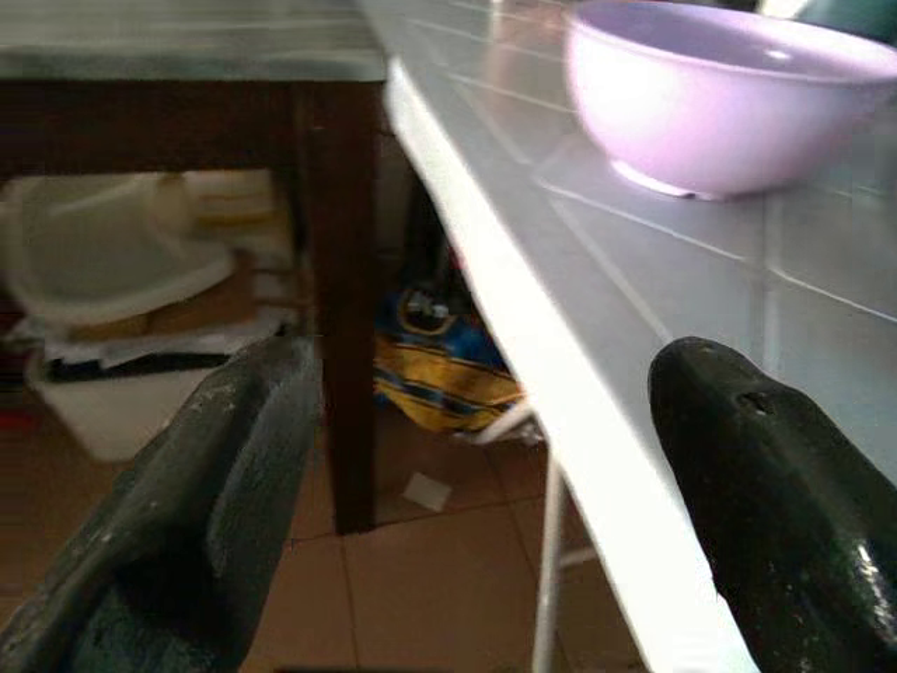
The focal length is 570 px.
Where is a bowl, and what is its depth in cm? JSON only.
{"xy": [708, 101], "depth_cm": 20.8}
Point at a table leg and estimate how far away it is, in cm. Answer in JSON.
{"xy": [338, 112], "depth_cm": 43.7}
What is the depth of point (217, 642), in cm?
6.5
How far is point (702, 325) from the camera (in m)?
0.190
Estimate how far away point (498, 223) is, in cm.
23.7
